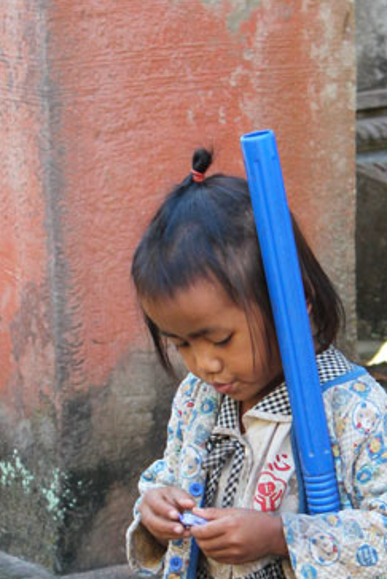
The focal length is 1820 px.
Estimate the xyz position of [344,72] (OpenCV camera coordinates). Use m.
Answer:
(0.37, -0.53, 4.48)

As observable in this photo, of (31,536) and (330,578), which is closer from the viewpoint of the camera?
(330,578)

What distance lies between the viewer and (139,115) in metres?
4.15

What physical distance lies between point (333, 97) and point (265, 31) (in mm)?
256

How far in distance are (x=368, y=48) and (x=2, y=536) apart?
306 centimetres

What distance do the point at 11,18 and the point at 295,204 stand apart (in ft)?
2.66

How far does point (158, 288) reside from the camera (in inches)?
84.6

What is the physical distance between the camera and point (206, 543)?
6.96 ft

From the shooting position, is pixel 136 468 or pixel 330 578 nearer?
pixel 330 578

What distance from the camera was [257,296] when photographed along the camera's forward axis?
85.0 inches

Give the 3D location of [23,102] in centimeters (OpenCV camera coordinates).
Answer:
(-38, -41, 408)

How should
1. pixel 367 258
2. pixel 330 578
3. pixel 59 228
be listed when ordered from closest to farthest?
1. pixel 330 578
2. pixel 59 228
3. pixel 367 258

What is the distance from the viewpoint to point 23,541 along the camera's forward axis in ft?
14.1

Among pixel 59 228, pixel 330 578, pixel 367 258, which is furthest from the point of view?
pixel 367 258

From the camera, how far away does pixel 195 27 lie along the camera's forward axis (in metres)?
4.23

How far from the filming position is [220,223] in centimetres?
216

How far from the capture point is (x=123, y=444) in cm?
423

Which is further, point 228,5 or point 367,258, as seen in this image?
point 367,258

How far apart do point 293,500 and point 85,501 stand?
1978 millimetres

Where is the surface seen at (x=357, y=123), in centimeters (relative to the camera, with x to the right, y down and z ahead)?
(61, -61, 675)

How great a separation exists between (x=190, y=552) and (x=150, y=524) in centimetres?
9

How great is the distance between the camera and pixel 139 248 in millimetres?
2221

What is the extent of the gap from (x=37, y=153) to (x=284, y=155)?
65 cm
